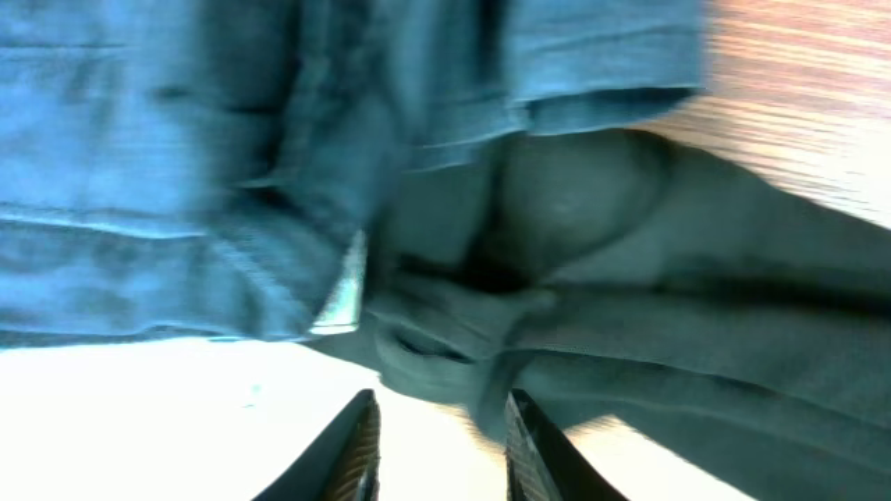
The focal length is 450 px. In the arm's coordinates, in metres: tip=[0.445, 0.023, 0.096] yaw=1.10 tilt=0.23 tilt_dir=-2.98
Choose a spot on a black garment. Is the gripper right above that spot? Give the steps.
Black garment: at (610, 279)
Going straight down, the gripper lands at: (471, 293)
Gap right in the picture ≈ 0.052 m
Gap up in the picture ≈ 0.002 m
Picture right, in the arm's axes = (cos(yaw), sin(yaw)) = (cos(1.10), sin(1.10)) = (0.454, 0.891)
Picture up, in the arm's axes = (-sin(yaw), cos(yaw)) = (-0.891, 0.454)
Move = gap right · picture right + gap up · picture up = 0.052 · (0.454, 0.891) + 0.002 · (-0.891, 0.454) = (0.022, 0.047) m
New position = tip + move = (0.445, 0.023) + (0.022, 0.047) = (0.467, 0.070) m
Length of the move = √(0.022² + 0.047²) = 0.052 m
Lined up (within 0.02 m)? 0.052 ≥ 0.02, so no
